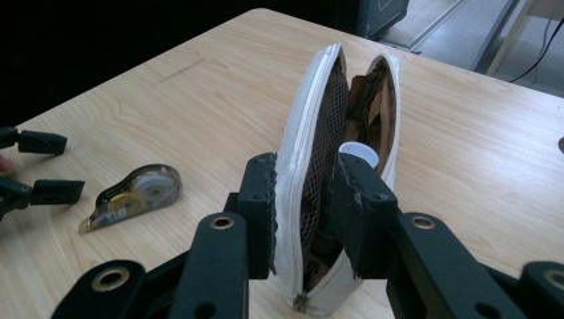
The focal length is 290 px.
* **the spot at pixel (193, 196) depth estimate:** 28.4 centimetres
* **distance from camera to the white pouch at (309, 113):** 18.2 centimetres
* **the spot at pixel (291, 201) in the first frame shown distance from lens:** 14.9 centimetres
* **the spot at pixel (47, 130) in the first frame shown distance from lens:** 36.7 centimetres
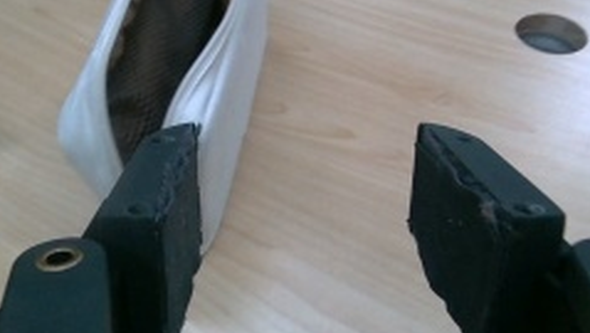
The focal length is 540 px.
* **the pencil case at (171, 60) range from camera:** 29.6 centimetres
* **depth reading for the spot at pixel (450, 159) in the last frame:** 8.8 centimetres
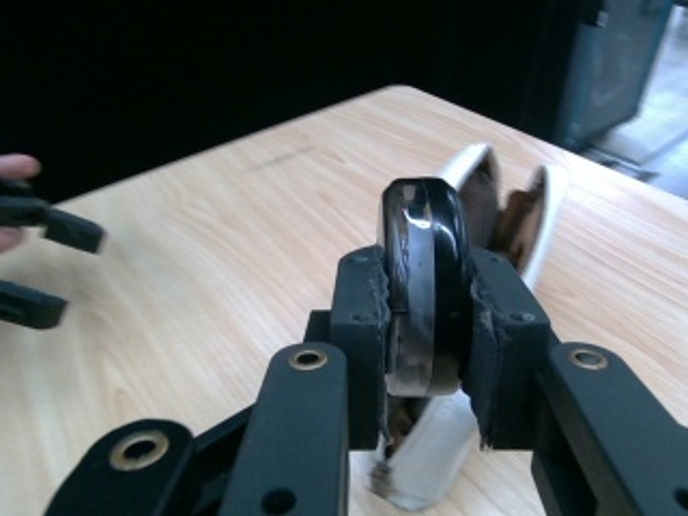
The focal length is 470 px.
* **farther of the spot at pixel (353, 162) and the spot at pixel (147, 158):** The spot at pixel (147, 158)
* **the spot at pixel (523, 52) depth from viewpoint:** 127.8 centimetres
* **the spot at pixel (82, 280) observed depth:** 39.3 centimetres
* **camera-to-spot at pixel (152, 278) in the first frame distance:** 6.1 centimetres
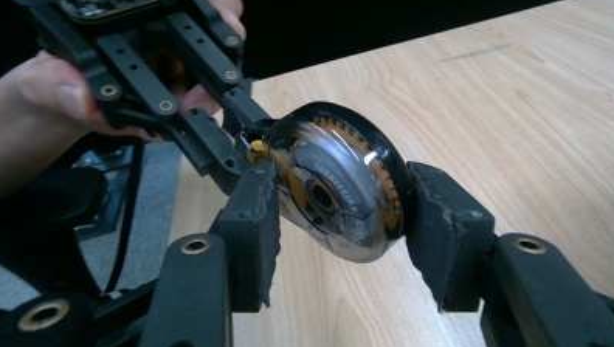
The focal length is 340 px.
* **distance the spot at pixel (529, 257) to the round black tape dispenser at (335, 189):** 4.3 centimetres
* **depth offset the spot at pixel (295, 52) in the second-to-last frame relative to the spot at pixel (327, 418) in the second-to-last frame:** 98.5 centimetres
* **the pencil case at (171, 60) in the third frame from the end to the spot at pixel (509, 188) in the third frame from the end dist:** 24.9 centimetres
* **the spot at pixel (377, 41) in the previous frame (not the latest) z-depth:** 118.2 centimetres
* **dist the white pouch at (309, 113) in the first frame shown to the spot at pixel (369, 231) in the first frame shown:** 11.6 centimetres
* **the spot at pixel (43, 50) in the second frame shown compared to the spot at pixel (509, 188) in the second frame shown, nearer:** The spot at pixel (509, 188) in the second frame shown
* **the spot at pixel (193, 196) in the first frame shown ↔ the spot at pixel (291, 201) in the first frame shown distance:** 16.4 centimetres
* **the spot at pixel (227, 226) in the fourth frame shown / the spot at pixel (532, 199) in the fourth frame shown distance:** 24.6 centimetres
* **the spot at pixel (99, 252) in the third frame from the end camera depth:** 6.8 centimetres
